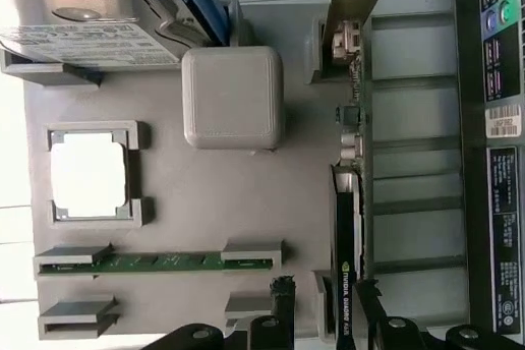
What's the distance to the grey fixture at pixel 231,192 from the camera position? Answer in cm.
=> 25.6 cm
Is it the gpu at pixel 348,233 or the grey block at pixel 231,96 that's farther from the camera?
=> The gpu
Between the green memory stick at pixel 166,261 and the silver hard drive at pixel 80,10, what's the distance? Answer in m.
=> 0.150 m
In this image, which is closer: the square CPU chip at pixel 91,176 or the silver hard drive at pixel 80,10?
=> The silver hard drive
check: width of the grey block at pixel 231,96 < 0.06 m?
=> Yep
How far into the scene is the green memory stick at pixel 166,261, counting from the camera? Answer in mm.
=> 241 mm
